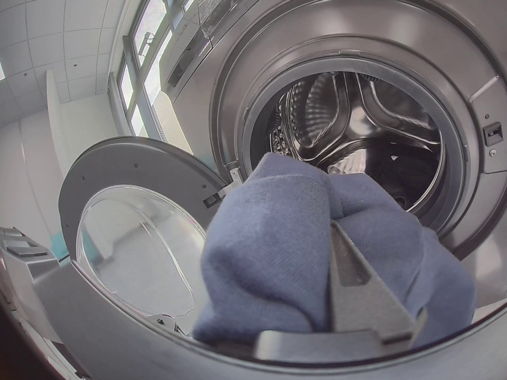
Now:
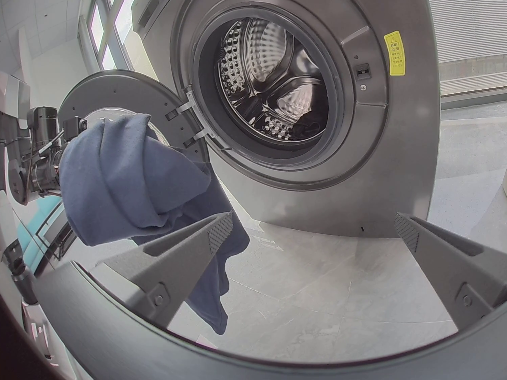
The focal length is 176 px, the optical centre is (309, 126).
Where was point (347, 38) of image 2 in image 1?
[477, 93]
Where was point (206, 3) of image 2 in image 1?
[264, 54]
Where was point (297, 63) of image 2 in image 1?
[350, 124]
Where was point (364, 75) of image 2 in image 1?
[496, 137]
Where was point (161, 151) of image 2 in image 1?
moved
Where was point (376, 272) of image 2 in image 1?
out of view
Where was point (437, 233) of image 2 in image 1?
on the gripper
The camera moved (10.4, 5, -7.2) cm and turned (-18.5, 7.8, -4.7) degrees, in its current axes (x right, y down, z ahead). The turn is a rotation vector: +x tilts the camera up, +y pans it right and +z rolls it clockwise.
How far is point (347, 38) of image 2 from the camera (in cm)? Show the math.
Match in image 1: (477, 93)
Lens distortion: too large to triangulate
Estimated depth: about 21.1 cm
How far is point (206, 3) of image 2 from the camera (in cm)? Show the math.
Match in image 1: (264, 54)
Lens distortion: too large to triangulate
Estimated depth: about 23.7 cm
